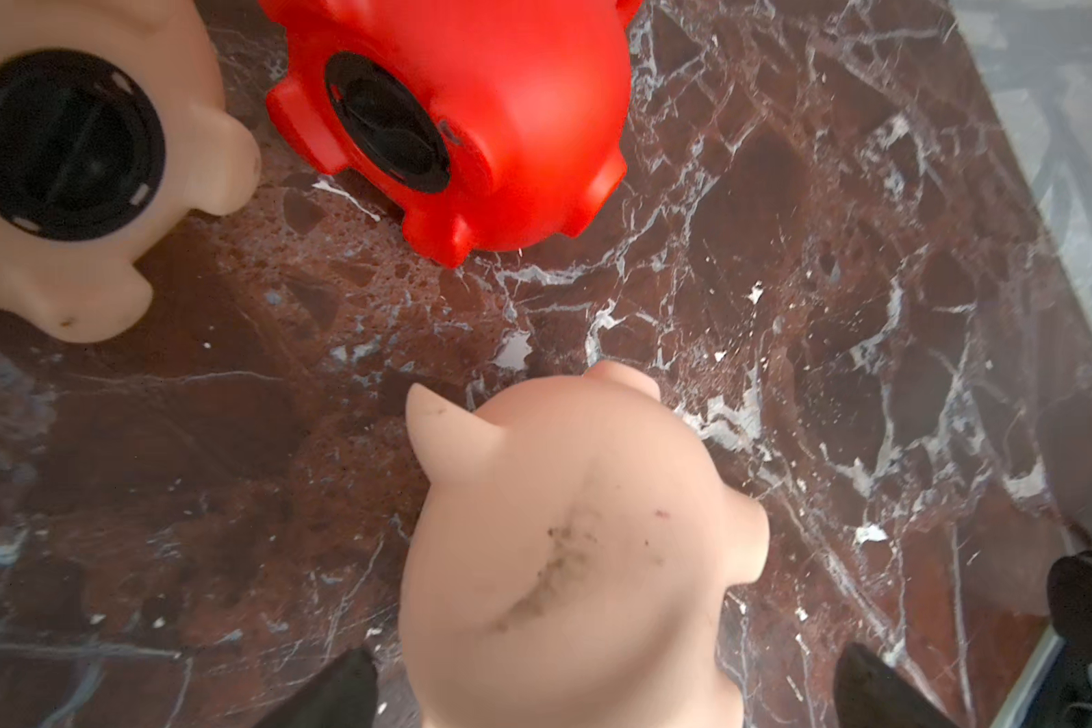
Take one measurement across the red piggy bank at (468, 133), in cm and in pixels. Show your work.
Physical size ≈ 12.0 cm
Opposite edges: (281, 133), (621, 133)
Apparent size = 621 − 281 = 340 px
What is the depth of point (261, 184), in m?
0.185
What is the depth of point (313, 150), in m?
0.165
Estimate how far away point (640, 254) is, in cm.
25.3
